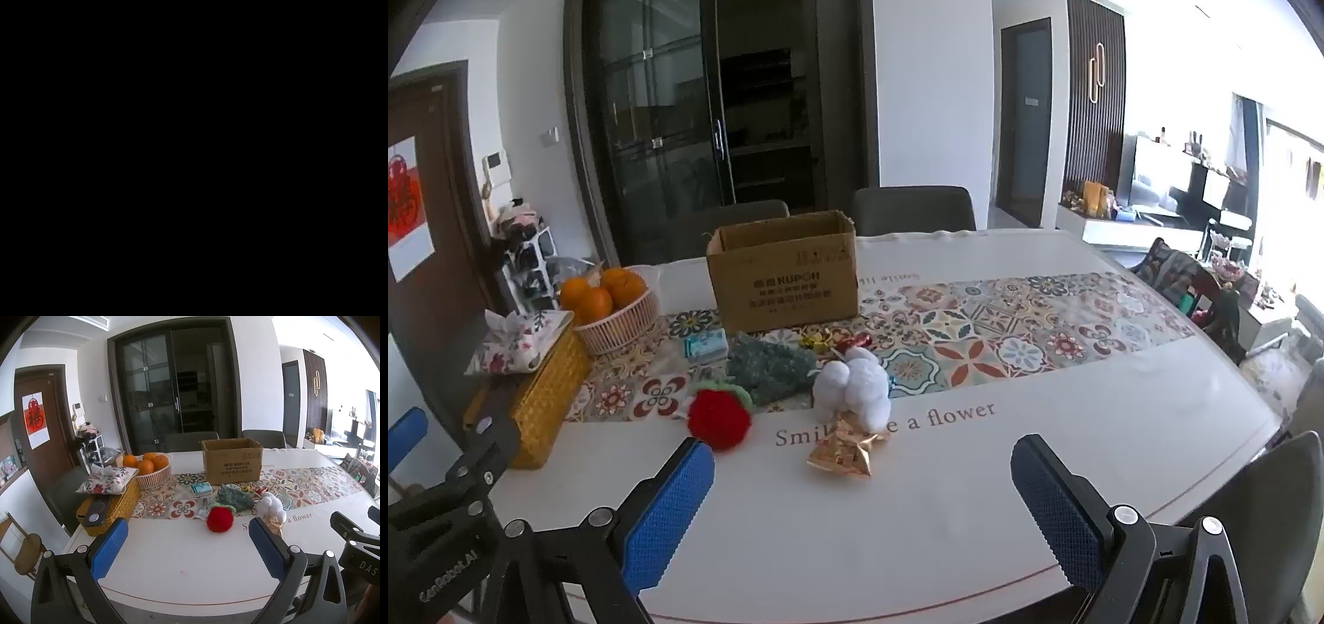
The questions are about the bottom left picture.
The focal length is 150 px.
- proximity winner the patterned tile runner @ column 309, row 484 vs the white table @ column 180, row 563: The white table.
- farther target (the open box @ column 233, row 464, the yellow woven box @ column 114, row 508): The open box.
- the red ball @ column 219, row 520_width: 76 mm.
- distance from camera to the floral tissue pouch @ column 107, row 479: 450 mm.
